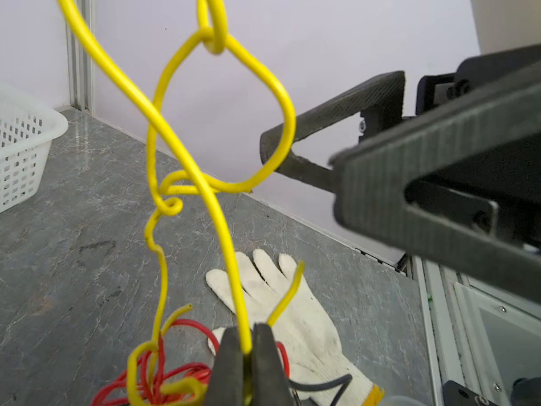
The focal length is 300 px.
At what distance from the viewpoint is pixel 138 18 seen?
505 millimetres

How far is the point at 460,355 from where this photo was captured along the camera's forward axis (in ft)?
1.421

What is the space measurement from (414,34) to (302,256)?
1.079 ft

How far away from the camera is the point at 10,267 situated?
30.2 cm

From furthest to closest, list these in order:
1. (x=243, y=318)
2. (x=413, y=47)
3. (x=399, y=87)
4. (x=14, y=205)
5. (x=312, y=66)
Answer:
1. (x=312, y=66)
2. (x=413, y=47)
3. (x=14, y=205)
4. (x=399, y=87)
5. (x=243, y=318)

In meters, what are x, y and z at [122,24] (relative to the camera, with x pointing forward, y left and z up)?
(0.517, 0.280, 0.316)

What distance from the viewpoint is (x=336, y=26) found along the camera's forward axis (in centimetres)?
43.1

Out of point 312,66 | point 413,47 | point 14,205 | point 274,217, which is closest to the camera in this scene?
point 14,205

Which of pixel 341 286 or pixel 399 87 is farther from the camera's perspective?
pixel 341 286

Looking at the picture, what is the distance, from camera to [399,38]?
420 millimetres

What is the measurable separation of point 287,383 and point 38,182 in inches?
16.80

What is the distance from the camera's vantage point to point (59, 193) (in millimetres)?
395

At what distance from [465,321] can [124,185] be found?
0.535m

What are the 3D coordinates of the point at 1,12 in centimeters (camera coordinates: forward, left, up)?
(41.5, 43.2, 28.4)

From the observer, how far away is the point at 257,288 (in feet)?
1.262

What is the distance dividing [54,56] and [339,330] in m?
0.667

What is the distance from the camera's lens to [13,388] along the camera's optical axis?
9.35 inches

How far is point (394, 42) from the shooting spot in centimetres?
42.3

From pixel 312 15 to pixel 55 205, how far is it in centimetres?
44.2

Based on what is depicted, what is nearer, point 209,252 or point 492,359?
point 209,252

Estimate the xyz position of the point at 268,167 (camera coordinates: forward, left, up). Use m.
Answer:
(0.104, 0.001, 0.012)

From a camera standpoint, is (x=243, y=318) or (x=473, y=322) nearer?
(x=243, y=318)

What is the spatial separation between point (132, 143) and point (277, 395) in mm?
557
